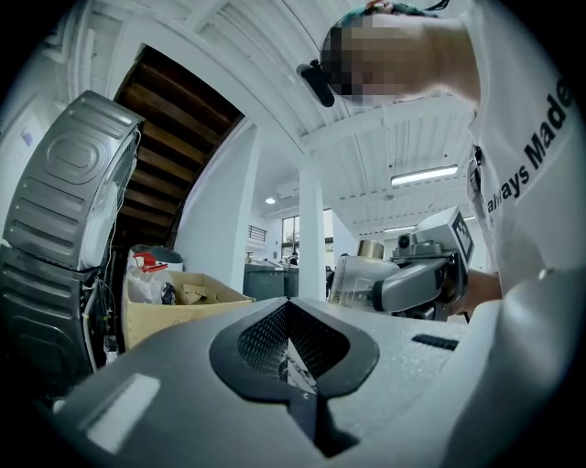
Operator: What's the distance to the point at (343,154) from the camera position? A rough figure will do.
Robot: ~1.88 metres
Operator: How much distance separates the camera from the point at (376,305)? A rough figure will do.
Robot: ~0.09 metres
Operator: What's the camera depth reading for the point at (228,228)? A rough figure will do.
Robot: ~0.96 metres
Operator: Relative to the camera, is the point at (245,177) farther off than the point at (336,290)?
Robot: yes
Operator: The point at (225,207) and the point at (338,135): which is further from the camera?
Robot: the point at (338,135)
